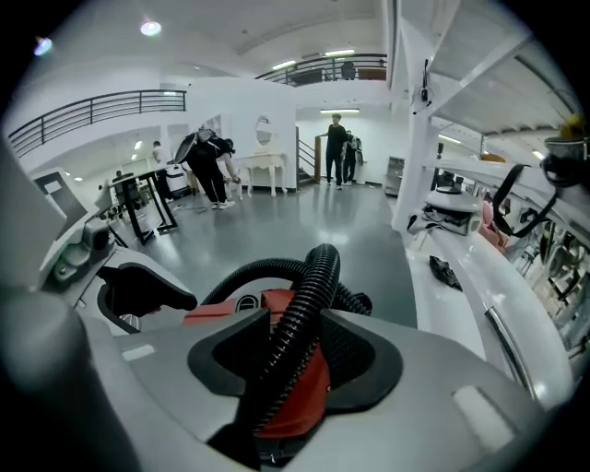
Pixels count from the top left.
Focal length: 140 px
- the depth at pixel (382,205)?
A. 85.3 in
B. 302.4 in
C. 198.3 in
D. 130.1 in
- A. 85.3 in
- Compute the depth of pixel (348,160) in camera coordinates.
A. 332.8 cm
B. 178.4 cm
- A. 332.8 cm
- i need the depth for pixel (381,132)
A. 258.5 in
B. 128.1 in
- B. 128.1 in
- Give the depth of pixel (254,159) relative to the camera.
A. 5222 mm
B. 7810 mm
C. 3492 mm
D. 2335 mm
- D. 2335 mm
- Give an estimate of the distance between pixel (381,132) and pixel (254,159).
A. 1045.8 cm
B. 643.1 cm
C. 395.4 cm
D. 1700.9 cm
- C. 395.4 cm
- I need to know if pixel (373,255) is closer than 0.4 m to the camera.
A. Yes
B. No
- B. No
